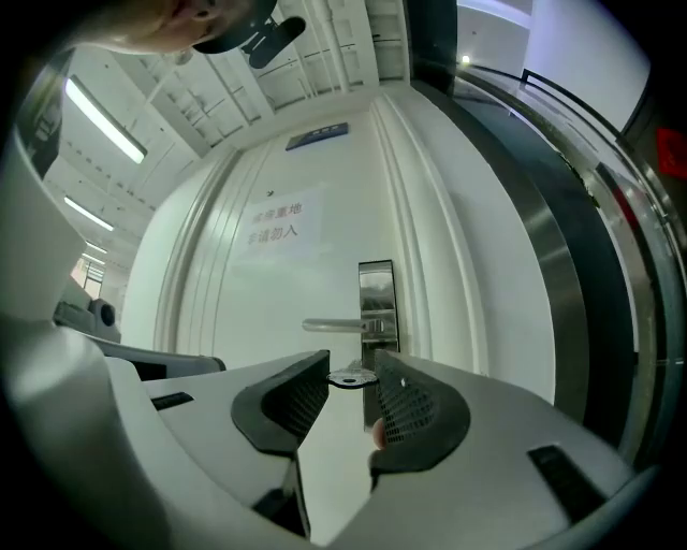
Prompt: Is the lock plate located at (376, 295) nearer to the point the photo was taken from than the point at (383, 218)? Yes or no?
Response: yes

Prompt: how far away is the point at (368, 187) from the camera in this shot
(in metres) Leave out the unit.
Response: 0.396

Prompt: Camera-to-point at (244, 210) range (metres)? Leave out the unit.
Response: 0.506

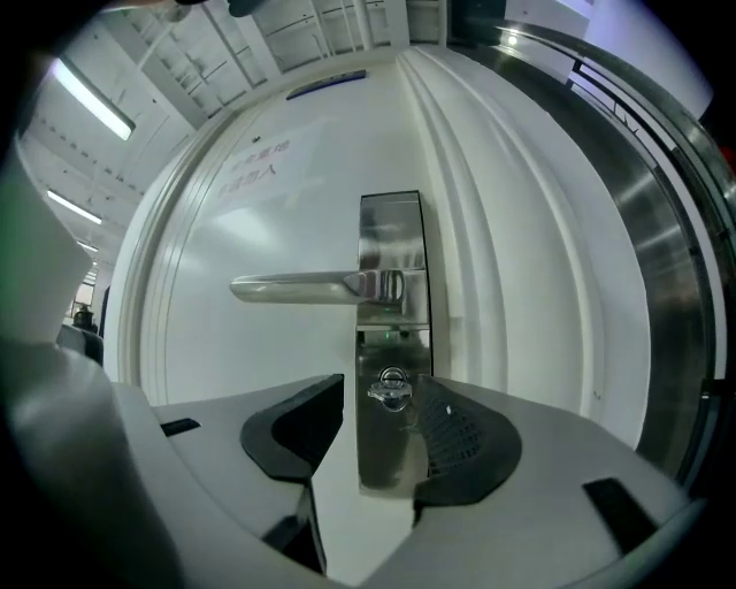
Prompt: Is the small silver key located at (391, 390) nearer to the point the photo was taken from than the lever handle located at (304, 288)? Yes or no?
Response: no

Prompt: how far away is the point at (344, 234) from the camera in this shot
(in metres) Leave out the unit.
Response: 0.185

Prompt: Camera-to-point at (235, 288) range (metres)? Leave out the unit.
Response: 0.109

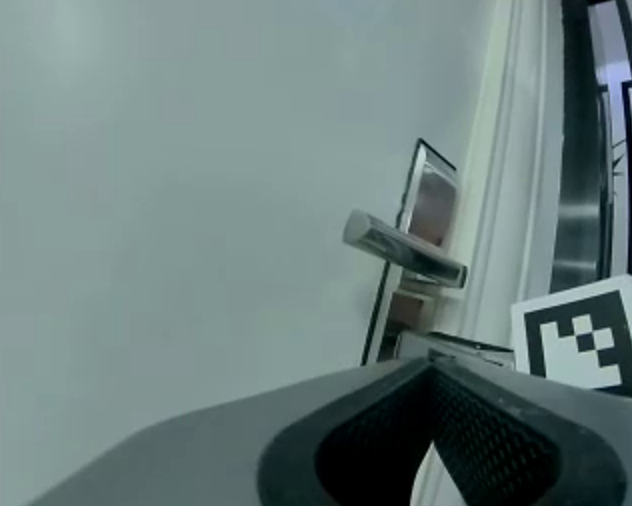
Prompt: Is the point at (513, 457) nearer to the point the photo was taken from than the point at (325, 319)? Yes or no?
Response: yes

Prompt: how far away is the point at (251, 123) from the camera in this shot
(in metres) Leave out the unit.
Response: 0.195

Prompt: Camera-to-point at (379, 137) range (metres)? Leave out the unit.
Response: 0.249

